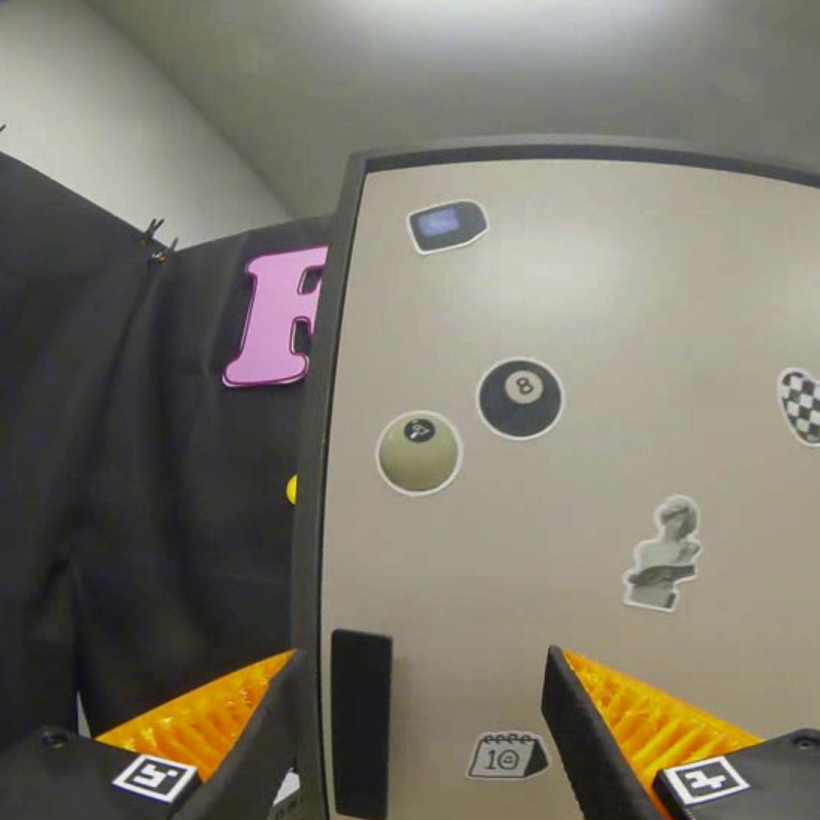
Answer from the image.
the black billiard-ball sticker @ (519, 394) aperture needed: 45 millimetres
